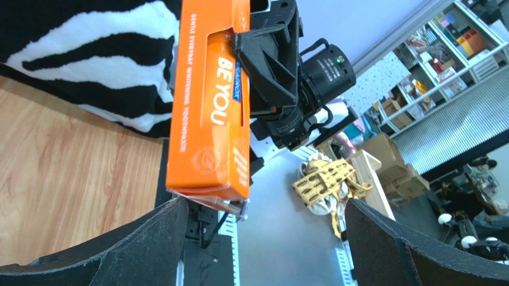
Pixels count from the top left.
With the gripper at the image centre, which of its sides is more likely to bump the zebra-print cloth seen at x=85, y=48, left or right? left
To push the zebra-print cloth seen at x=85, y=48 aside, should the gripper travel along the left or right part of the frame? left
